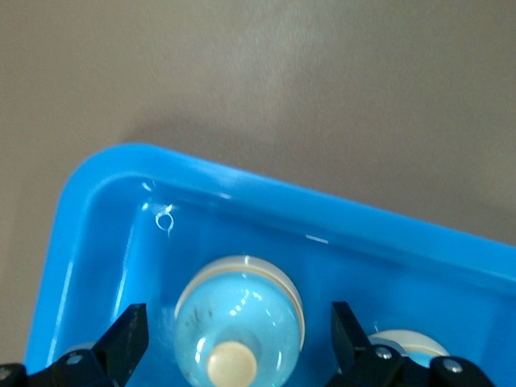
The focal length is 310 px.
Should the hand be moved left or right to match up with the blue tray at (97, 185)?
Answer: My answer: left.
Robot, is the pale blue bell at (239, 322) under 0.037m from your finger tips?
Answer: no
